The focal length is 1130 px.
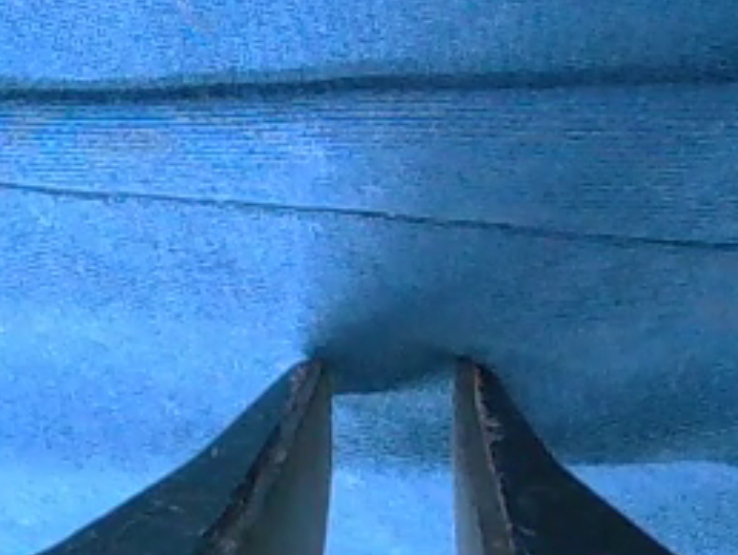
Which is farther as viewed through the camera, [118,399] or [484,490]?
[118,399]

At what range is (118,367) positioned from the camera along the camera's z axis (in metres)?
0.16

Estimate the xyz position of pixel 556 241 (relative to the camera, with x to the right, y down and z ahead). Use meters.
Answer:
(0.021, -0.004, 0.124)

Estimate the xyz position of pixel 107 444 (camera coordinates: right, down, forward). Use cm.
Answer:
(-4.0, 2.6, 17.5)

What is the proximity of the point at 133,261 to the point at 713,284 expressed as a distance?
7.1cm

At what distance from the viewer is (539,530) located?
89 millimetres

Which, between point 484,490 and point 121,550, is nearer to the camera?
point 121,550

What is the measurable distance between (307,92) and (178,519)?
0.05 metres

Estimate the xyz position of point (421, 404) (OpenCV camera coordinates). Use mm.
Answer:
(7, 17, 150)

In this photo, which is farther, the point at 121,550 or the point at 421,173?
the point at 421,173

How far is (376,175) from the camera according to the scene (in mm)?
123

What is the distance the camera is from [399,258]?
132mm

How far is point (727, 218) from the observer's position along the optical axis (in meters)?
0.12

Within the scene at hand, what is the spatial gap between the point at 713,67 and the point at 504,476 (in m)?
0.04

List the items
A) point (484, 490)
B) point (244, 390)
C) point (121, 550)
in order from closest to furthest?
point (121, 550), point (484, 490), point (244, 390)

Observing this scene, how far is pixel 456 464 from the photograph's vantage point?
0.15 metres

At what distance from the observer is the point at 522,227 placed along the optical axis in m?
0.12

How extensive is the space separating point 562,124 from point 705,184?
0.02 m

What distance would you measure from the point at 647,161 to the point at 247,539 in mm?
53

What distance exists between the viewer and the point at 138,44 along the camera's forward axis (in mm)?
123

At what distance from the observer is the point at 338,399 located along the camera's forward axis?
0.15m

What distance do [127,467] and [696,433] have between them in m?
0.09

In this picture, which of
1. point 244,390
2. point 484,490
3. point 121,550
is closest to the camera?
point 121,550
